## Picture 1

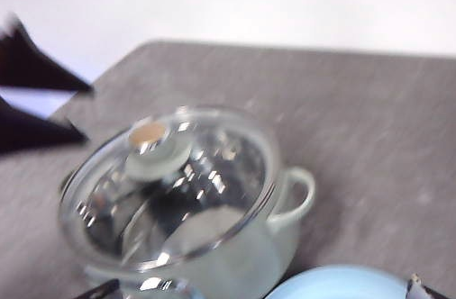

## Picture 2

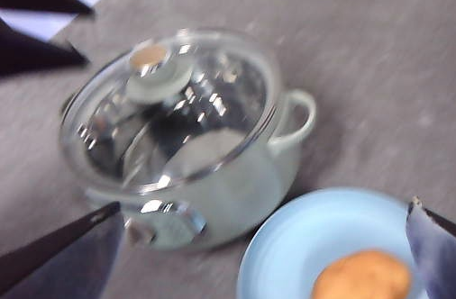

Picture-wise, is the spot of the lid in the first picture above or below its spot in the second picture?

below

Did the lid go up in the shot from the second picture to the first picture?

no

